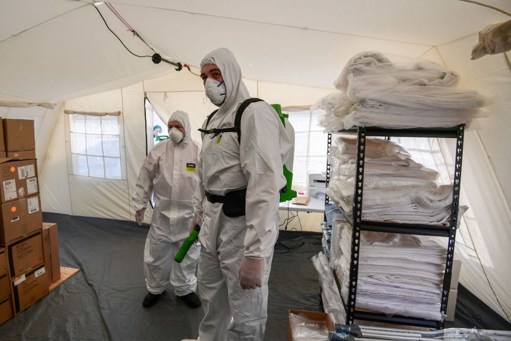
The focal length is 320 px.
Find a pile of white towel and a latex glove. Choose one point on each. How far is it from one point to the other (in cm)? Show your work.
Pile of white towel: at (398, 96), depth ≈ 151.7 cm
Latex glove: at (251, 273), depth ≈ 146.0 cm
Gap across the image ≈ 108.2 cm
Depth gap = 151.7 - 146.0 = 5.7 cm
Straight-line distance = √(gap across the image² + depth gap²) = √(108.2² + 5.7²) = 108.4 cm
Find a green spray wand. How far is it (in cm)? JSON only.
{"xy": [187, 244], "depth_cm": 186.0}
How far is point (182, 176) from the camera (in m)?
2.74
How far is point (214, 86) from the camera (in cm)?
166.4
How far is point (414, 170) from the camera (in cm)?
167.7
